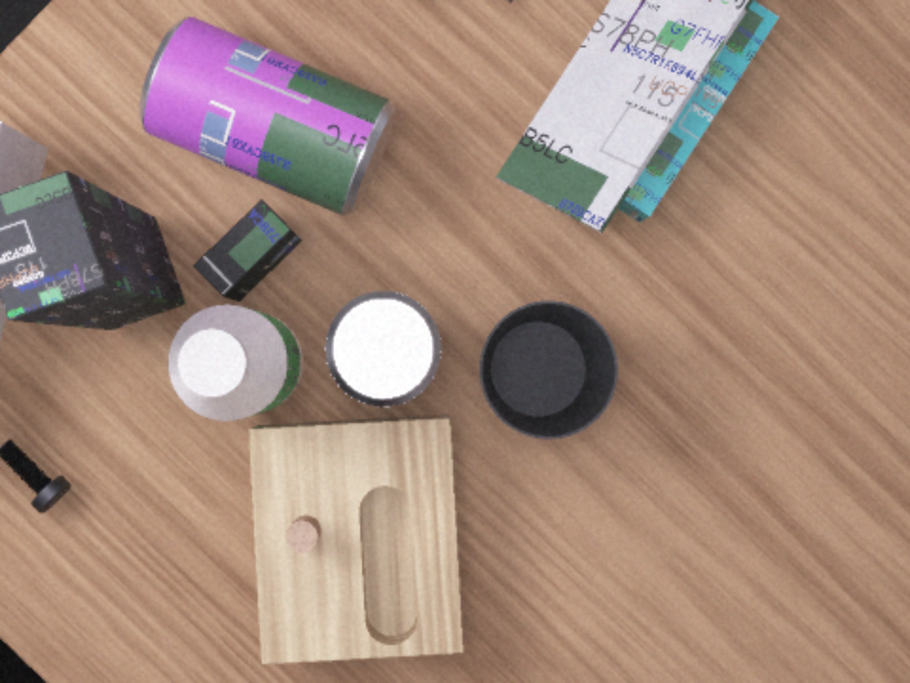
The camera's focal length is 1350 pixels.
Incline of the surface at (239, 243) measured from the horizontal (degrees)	0 degrees
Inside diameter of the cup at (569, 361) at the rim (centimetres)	7 cm
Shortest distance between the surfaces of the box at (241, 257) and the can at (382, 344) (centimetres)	5 cm
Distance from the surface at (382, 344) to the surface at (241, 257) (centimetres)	11 cm
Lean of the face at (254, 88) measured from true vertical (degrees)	78 degrees
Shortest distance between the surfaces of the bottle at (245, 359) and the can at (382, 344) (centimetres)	2 cm
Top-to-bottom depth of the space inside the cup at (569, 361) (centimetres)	6 cm
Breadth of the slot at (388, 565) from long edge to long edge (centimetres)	3 cm
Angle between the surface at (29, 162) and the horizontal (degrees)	90 degrees
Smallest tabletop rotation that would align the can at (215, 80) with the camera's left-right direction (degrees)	23 degrees
